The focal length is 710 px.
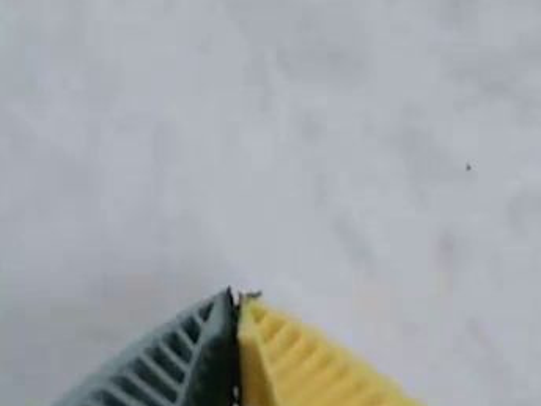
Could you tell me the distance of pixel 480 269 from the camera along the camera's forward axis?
0.145 meters

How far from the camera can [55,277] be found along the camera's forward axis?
15.1cm

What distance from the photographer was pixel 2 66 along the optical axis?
0.157 meters

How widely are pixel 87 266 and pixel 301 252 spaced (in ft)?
0.148

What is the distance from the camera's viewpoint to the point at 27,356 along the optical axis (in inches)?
5.86

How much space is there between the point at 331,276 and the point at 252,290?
0.054 ft

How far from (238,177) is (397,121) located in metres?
0.036

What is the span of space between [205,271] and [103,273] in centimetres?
2.2

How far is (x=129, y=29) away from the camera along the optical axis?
15.6 cm

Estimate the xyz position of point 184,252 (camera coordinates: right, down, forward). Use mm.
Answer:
(-18, 10, 149)

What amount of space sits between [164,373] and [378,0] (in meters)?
0.092

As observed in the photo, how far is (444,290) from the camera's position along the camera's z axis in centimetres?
14.5

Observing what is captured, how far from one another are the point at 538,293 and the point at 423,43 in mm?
57

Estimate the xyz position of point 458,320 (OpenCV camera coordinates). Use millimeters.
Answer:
(38, 24, 144)

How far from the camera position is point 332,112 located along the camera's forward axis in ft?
0.494

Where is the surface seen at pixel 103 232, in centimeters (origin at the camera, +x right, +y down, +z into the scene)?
(-3.5, 0.6, 15.1)

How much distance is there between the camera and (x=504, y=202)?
0.146 meters

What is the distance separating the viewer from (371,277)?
5.74 inches
